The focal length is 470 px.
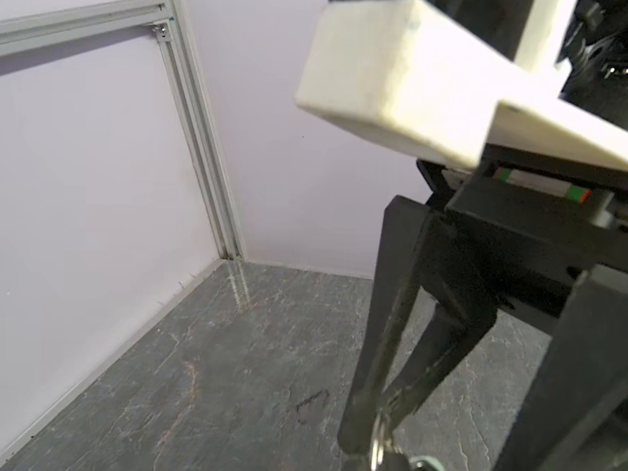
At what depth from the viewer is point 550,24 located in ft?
0.28

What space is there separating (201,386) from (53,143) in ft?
1.09

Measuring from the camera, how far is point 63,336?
651mm

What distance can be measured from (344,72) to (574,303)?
3.04 inches

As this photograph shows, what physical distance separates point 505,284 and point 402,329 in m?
0.05

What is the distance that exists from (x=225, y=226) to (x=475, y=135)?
0.81 m

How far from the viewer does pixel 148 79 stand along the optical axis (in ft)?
2.40

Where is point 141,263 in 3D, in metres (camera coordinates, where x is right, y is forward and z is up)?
(-0.255, 0.751, -0.038)

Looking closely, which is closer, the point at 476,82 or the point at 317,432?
the point at 476,82

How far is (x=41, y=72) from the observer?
0.59 metres

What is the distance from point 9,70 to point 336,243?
47.8 centimetres

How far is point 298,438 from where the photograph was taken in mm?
503

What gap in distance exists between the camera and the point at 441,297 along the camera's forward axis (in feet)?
0.54

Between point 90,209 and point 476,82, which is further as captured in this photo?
point 90,209

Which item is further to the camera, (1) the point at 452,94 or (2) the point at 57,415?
(2) the point at 57,415

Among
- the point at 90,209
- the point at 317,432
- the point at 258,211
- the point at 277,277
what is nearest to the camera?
the point at 317,432

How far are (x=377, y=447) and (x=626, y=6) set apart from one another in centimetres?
14.4

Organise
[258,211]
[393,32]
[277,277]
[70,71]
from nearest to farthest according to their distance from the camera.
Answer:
[393,32]
[70,71]
[277,277]
[258,211]

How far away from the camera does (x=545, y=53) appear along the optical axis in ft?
0.28

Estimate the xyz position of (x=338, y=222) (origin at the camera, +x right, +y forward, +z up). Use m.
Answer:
(0.045, 0.765, 0.022)

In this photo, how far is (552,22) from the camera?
0.09 meters

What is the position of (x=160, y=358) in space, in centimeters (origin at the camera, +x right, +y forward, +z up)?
(-19.7, 66.0, -15.0)

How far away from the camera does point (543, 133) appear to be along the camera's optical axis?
0.328 ft
